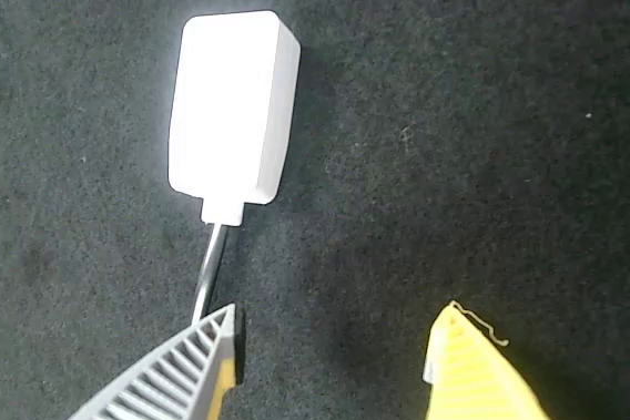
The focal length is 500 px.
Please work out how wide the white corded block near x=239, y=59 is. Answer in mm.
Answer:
About 33mm.
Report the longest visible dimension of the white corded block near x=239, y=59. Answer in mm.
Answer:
It's 58mm long.
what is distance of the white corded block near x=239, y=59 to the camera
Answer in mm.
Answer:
Roughly 136mm.
